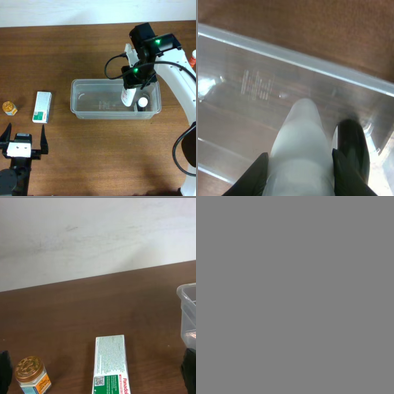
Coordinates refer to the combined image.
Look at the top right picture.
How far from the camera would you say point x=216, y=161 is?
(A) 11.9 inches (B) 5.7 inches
A
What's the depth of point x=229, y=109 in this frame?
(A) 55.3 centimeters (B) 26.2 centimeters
B
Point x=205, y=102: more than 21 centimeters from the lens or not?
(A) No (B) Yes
B
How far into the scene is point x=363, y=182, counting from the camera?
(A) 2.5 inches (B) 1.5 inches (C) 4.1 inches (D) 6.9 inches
A
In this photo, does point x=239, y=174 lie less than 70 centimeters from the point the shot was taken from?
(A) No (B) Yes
B
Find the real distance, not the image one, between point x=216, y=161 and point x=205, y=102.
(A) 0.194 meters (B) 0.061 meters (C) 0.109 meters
C
